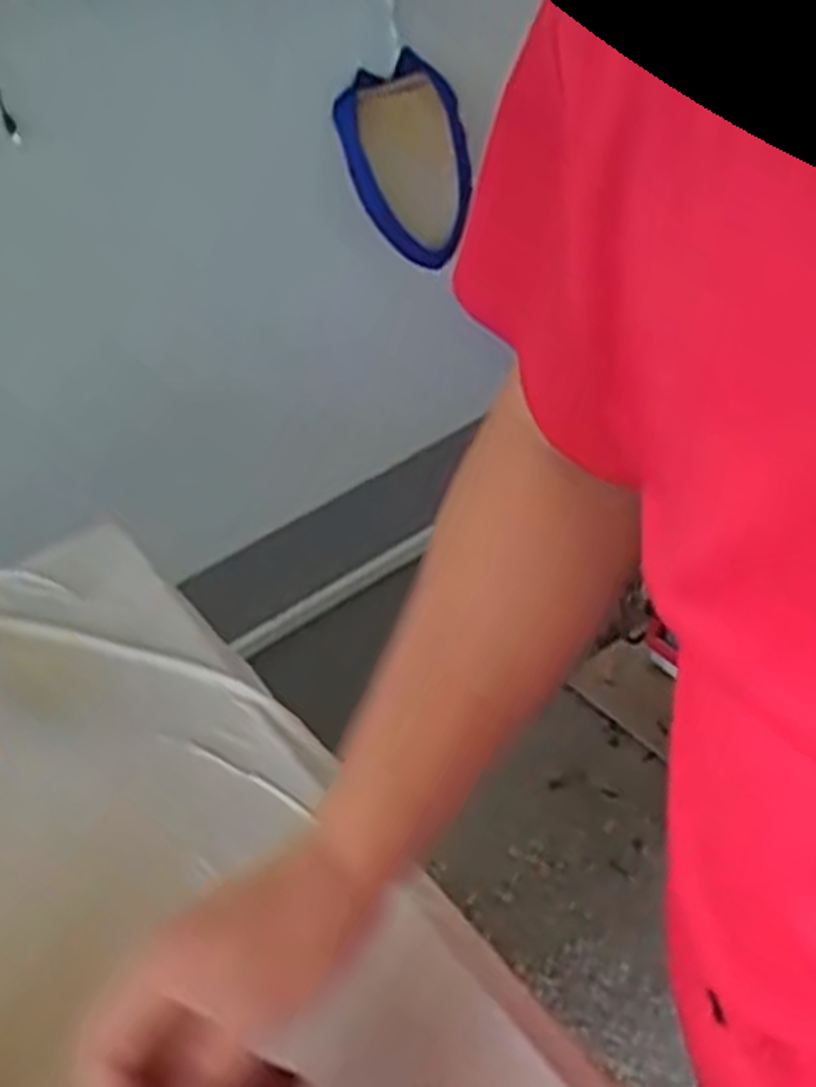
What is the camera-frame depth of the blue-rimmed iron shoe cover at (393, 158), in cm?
128.3
